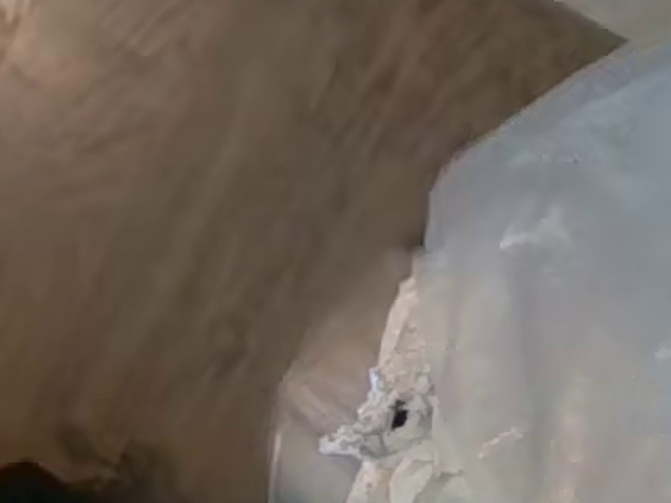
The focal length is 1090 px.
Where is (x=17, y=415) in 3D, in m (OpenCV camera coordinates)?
(-0.224, 0.118, 0.788)

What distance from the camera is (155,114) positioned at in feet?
2.577

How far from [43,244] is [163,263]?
0.090 m

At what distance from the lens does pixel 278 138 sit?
765mm

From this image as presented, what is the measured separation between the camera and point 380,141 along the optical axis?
75.0 centimetres

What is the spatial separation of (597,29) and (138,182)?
33.0 centimetres

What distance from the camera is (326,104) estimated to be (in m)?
0.760

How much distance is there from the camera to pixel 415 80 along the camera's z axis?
0.749m

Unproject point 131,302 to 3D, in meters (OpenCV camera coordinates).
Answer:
(-0.141, 0.037, 0.777)

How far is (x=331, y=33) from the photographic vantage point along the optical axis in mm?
764

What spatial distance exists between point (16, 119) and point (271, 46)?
0.192 metres

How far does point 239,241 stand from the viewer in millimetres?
765

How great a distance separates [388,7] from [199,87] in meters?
0.142

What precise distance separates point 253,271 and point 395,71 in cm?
16.7

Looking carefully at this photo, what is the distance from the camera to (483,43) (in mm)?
740

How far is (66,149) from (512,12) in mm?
324

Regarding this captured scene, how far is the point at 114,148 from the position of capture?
31.10 inches

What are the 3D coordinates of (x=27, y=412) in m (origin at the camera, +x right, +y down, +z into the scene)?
(-0.217, 0.115, 0.787)
